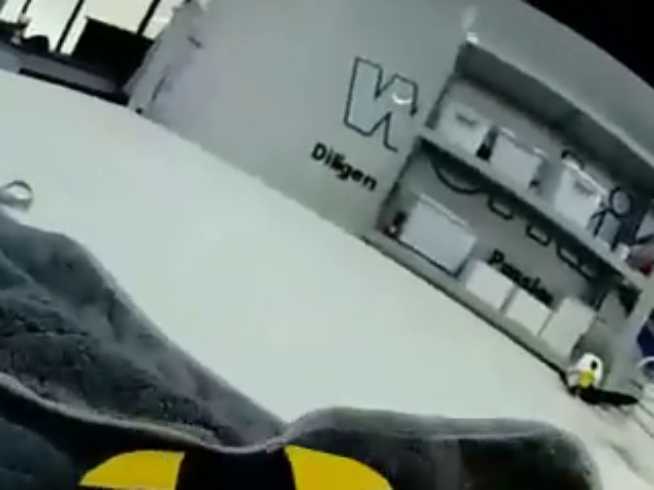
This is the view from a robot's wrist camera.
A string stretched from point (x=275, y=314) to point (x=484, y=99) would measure 8.5ft.
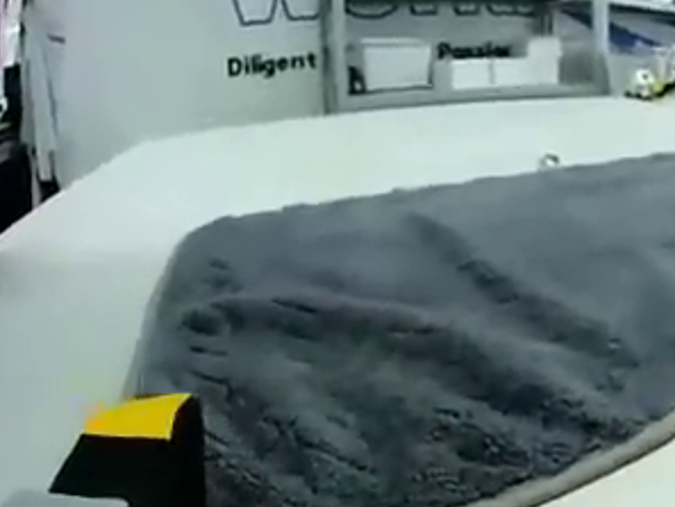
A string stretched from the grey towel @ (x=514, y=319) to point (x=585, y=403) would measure 0.2ft.
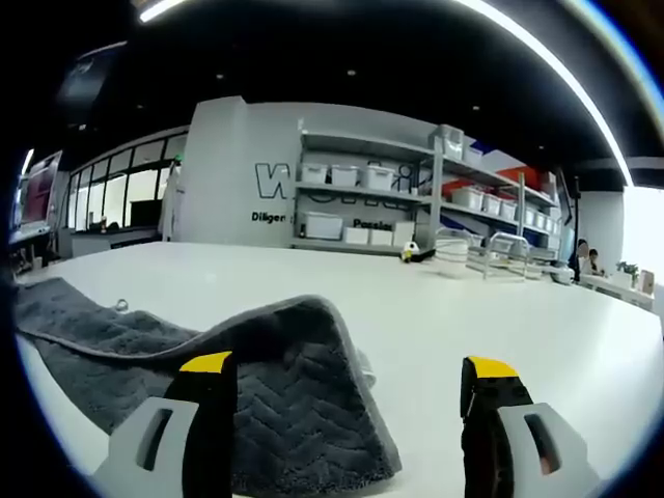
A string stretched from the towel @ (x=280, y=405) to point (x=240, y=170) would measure 9.6ft.
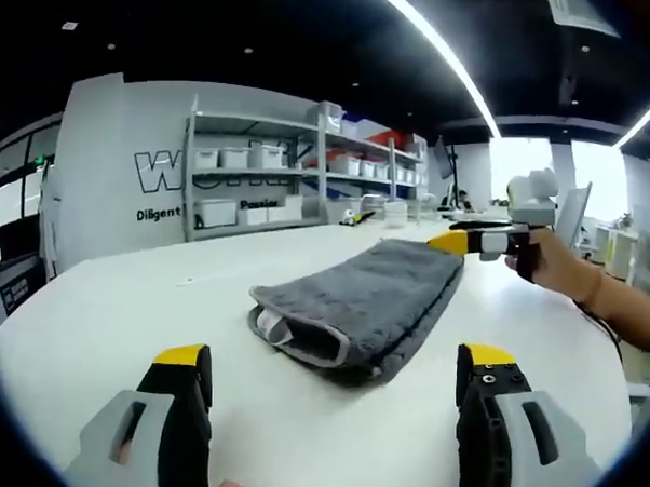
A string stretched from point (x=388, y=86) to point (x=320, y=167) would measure 6.2ft.
